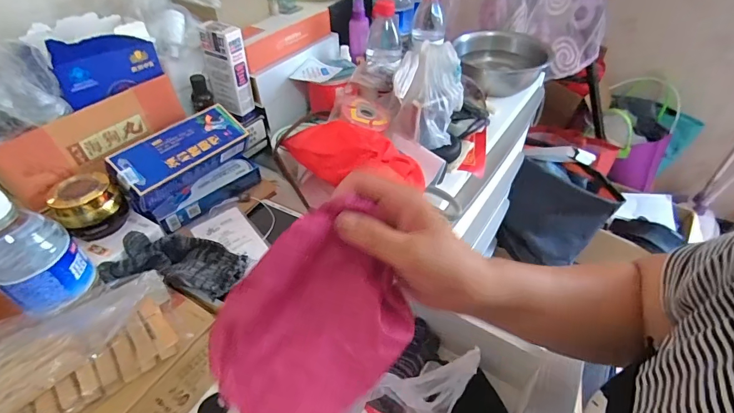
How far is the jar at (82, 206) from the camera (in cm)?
43.2
